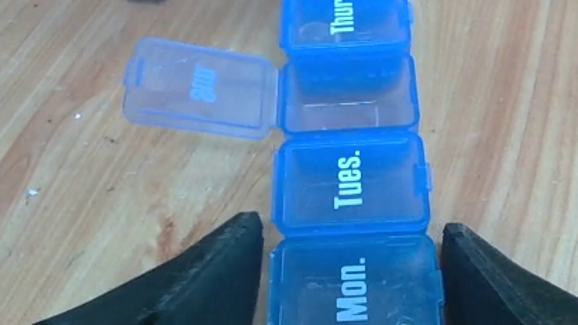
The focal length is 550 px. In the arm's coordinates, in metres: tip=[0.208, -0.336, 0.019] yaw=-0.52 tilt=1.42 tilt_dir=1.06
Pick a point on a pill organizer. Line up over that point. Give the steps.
Pill organizer: pixel (351, 300)
Where the gripper would land: (342, 229)
Gap right in the image ≈ 0.004 m
Gap up in the image ≈ -0.024 m
Image right, in the arm's axes = (cos(yaw), sin(yaw)) = (cos(-0.52), sin(-0.52)) = (0.868, -0.497)
Image up, in the arm's axes = (-sin(yaw), cos(yaw)) = (0.497, 0.868)
Move = gap right × image right + gap up × image up = 0.004 × (0.868, -0.497) + (-0.024) × (0.497, 0.868) = (-0.008, -0.023) m
Target = tip + move = (0.208, -0.336) + (-0.008, -0.023) = (0.200, -0.359) m
Length of the move = √((-0.008)² + (-0.023)²) = 0.024 m
Lined up to begin with (within 0.02 m)? 0.024 ≥ 0.02, so no
